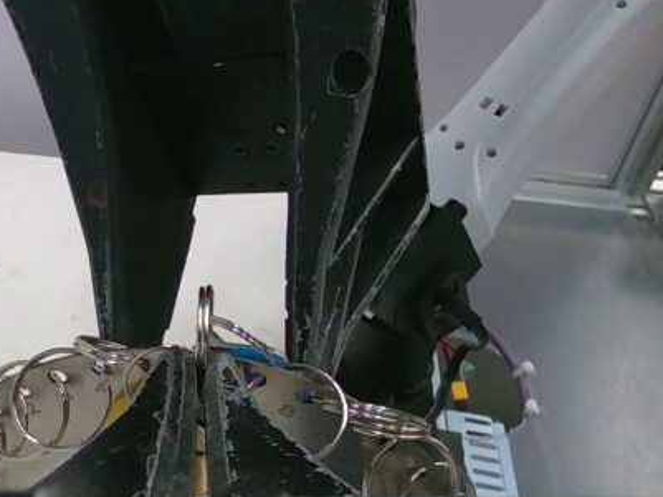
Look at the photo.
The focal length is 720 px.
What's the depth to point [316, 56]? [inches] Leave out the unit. 6.2
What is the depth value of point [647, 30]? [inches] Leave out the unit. 17.5
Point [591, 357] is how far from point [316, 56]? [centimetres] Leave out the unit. 46.9
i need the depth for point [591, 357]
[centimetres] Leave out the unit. 56.6
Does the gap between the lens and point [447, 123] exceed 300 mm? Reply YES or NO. YES.
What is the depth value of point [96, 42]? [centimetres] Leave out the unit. 16.9
